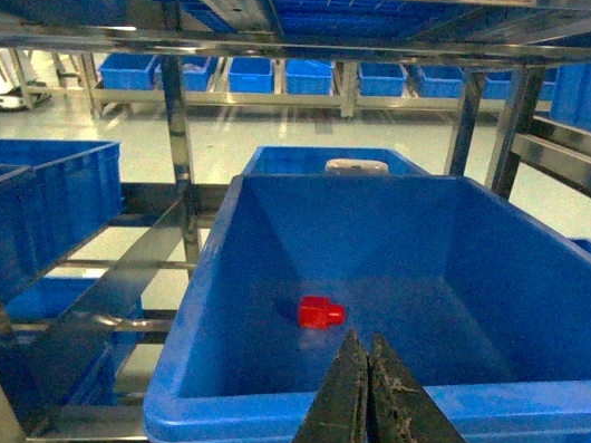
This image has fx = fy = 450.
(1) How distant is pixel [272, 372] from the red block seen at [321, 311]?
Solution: about 10.6 cm
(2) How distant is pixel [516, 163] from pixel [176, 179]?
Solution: about 80.5 cm
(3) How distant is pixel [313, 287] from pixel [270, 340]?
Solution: about 15.2 cm
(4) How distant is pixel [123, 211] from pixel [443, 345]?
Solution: about 85.9 cm
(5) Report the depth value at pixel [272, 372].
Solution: about 50.5 cm
